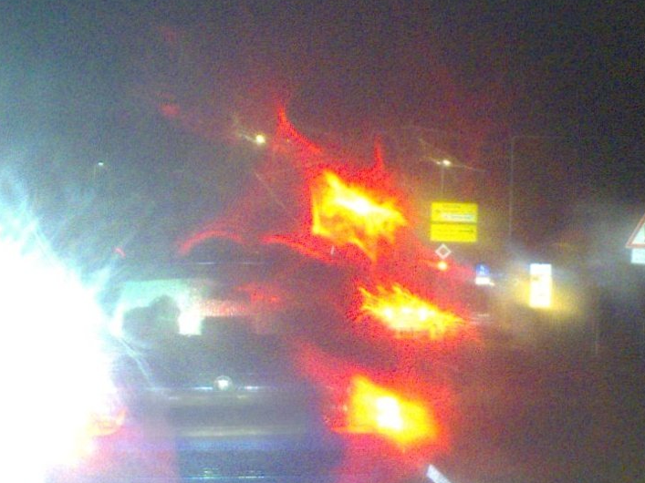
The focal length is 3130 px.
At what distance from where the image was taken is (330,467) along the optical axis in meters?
13.7

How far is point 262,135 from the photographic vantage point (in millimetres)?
13770

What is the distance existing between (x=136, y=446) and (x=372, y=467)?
105 centimetres

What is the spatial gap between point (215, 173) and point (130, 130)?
42cm

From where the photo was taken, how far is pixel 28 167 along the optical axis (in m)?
13.9

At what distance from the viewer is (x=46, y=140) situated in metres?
13.7

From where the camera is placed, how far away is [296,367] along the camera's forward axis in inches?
542

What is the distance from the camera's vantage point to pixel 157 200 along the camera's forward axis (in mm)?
13744

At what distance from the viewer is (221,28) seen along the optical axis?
13826mm

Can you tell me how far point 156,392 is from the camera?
45.0ft

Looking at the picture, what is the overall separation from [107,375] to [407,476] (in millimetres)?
1396

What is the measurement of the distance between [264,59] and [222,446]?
1698 mm

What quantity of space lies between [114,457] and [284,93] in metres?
1.76

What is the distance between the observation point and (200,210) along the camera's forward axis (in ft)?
45.2

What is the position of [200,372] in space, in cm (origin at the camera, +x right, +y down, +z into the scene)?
(-54, 57, 1375)

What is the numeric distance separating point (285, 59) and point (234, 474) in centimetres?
182

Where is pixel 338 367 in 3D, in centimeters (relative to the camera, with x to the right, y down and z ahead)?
(7, 55, 1375)

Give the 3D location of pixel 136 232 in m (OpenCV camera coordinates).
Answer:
(-0.82, -0.04, 13.81)
